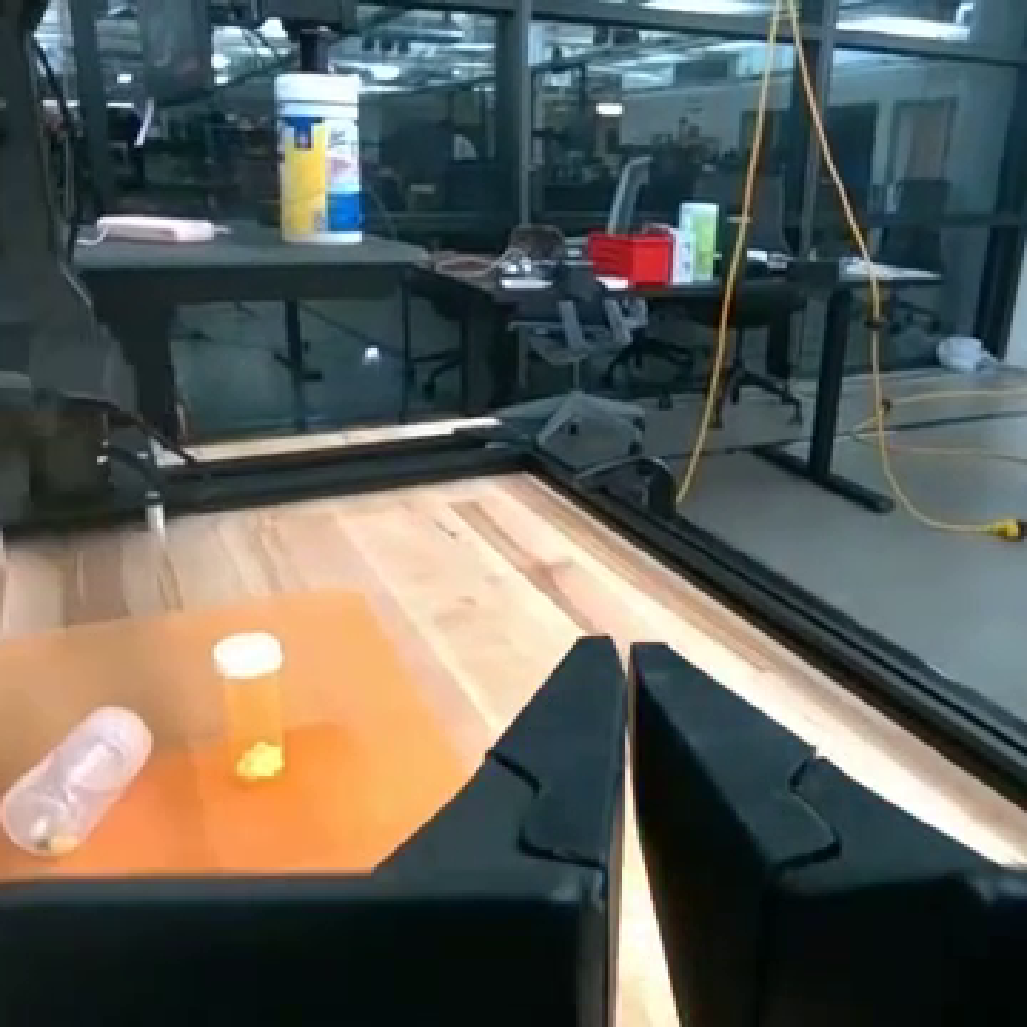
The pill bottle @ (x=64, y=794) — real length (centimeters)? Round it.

7 centimeters

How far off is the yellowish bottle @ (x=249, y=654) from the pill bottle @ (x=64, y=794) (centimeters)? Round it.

9 centimeters

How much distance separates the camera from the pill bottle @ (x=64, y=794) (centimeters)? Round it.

36 centimeters

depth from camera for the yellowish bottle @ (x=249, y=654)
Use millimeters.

395 millimeters

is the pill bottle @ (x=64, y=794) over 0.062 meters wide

no

